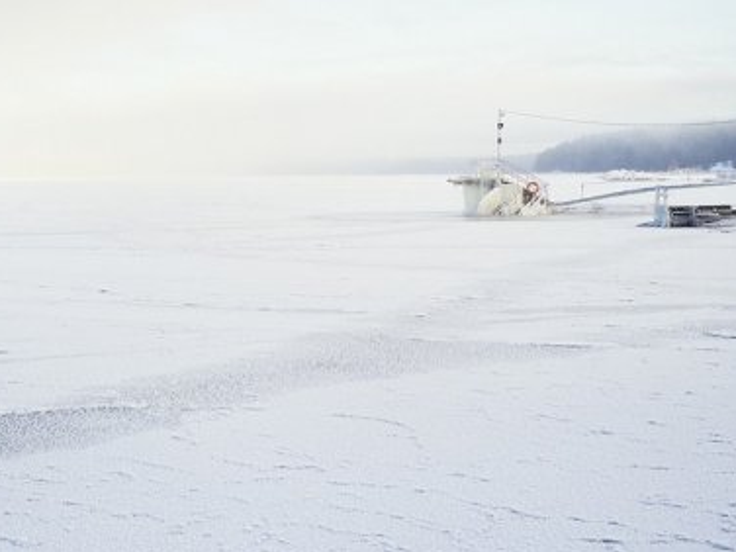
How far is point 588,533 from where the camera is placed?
139 inches

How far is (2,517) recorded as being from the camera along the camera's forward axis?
3.52 meters

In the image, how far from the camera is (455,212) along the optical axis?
31.9 m

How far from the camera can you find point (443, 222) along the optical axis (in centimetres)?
2607

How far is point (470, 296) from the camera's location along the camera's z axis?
10.4 m

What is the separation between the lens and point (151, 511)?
3.65 meters

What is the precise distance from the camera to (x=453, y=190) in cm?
5785

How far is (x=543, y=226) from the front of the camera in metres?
23.8

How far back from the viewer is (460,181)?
94.7 ft
